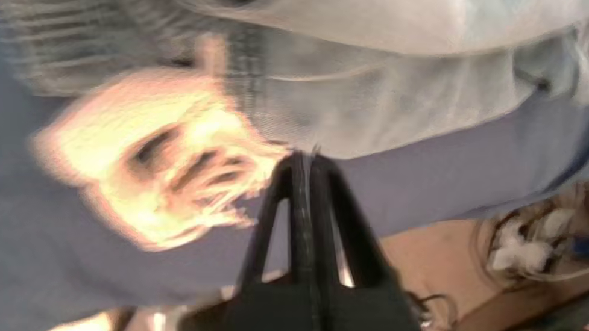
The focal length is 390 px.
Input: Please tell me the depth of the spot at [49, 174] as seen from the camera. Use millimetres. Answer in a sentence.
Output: The spot at [49, 174] appears at a camera distance of 198 millimetres.
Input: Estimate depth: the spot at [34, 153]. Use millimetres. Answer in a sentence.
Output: The distance from the camera to the spot at [34, 153] is 194 millimetres.
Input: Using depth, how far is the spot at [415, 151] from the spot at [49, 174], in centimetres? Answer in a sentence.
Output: A string stretched from the spot at [415, 151] to the spot at [49, 174] would measure 25.0 centimetres.
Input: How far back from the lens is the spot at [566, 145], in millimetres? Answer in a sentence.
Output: The spot at [566, 145] sits 389 millimetres from the camera.
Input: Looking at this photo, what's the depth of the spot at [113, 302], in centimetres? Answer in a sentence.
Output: The z-distance from the camera to the spot at [113, 302] is 24.0 centimetres.
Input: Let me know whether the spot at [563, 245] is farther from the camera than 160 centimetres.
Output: nope
